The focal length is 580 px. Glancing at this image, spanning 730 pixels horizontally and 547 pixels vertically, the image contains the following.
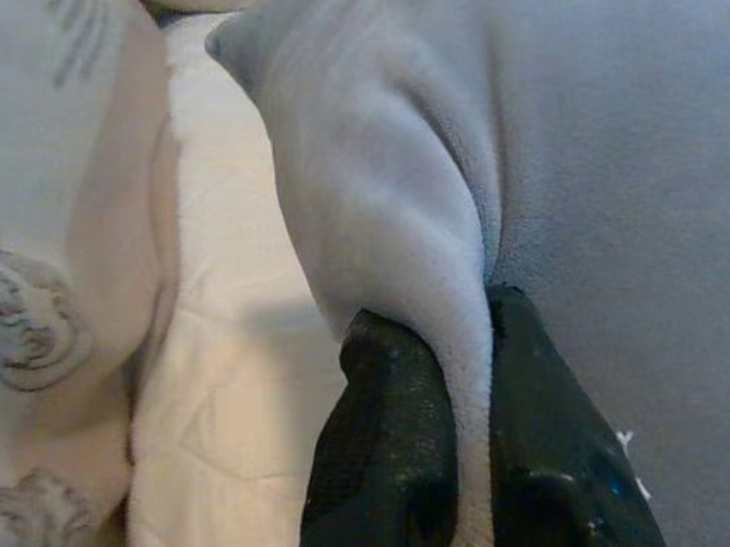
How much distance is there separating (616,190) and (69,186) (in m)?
0.413

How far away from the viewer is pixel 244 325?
0.423 m

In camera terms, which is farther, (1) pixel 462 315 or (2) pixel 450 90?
(2) pixel 450 90

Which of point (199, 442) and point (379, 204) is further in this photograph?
point (199, 442)

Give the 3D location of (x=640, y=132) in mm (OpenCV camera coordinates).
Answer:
(49, -25, 100)

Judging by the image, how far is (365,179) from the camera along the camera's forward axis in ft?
0.327

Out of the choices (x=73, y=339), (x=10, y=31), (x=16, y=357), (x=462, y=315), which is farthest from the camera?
(x=10, y=31)

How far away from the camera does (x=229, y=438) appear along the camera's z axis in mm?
351

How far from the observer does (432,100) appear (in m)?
0.104

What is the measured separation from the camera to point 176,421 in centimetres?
36.8

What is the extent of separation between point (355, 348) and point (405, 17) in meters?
0.083

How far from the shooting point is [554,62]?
0.105m

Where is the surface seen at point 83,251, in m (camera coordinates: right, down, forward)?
(-0.187, -0.015, 0.393)

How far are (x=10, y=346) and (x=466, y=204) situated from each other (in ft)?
0.767

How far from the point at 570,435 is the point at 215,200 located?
20.98 inches

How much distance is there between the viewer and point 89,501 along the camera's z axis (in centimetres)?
29.2

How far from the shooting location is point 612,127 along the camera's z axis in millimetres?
101

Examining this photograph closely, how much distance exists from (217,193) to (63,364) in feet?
0.982

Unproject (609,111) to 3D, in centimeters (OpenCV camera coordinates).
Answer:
(4.5, -2.9, 10.1)

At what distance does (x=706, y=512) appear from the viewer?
0.079 meters

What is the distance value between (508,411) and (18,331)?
0.847 feet

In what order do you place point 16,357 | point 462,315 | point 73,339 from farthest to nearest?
point 73,339
point 16,357
point 462,315

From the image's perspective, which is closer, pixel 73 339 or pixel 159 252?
pixel 73 339
